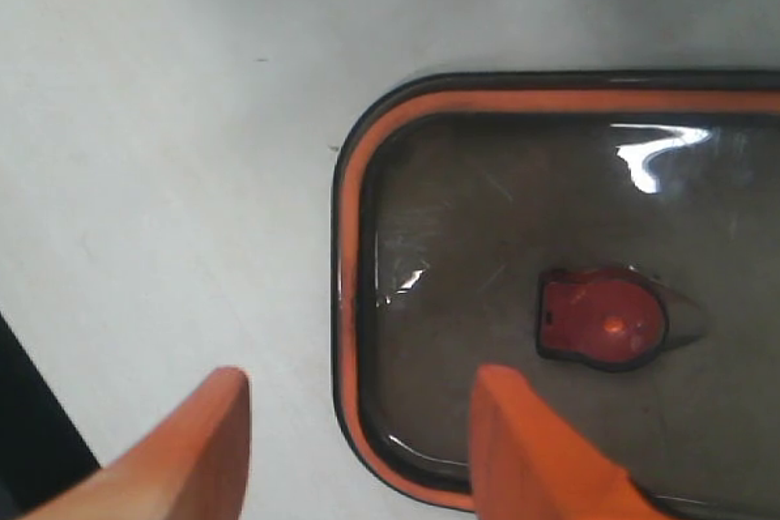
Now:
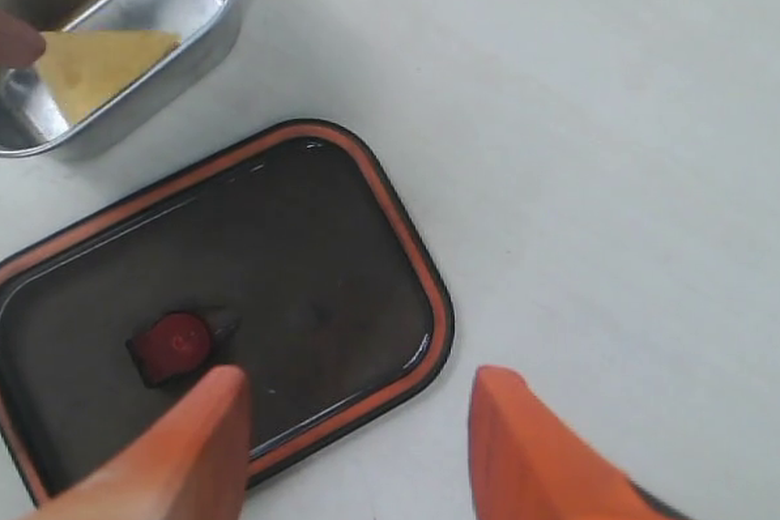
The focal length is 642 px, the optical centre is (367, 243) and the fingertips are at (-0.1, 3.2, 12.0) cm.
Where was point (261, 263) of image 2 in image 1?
out of view
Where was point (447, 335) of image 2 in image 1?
out of view
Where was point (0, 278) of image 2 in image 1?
[433, 107]
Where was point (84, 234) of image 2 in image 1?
[571, 104]
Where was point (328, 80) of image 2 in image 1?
out of view
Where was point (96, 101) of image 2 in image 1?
out of view
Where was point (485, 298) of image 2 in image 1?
out of view
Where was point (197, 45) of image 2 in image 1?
out of view
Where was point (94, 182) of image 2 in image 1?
[624, 12]
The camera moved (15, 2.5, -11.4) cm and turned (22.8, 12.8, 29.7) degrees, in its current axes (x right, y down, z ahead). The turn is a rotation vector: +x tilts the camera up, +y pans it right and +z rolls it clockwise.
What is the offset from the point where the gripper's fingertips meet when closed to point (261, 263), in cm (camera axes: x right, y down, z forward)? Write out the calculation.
In image 1: out of view, so can't triangulate
Depth ≈ 32.9 cm
Right of the camera = (x - centre x) · depth / focal length = (261 - 367) · 32.9 / 642 = -5.4 cm
Down from the camera = (y - centre y) · depth / focal length = (263 - 243) · 32.9 / 642 = 1.0 cm
From the fingertips = (right, down, depth) - fingertips = (-5.4, 1.0, 32.9) - (-0.1, 3.2, 12.0) = (-5.3, -2.2, 20.9) cm
Between the fingers? no
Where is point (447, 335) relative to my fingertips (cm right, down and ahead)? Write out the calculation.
In image 1: out of view, so can't triangulate
Depth ≈ 32.8 cm
Right of the camera = (x - centre x) · depth / focal length = (447 - 367) · 32.8 / 642 = 4.1 cm
Down from the camera = (y - centre y) · depth / focal length = (335 - 243) · 32.8 / 642 = 4.7 cm
From the fingertips = (right, down, depth) - fingertips = (4.1, 4.7, 32.8) - (-0.1, 3.2, 12.0) = (4.2, 1.5, 20.8) cm
Between the fingers? no
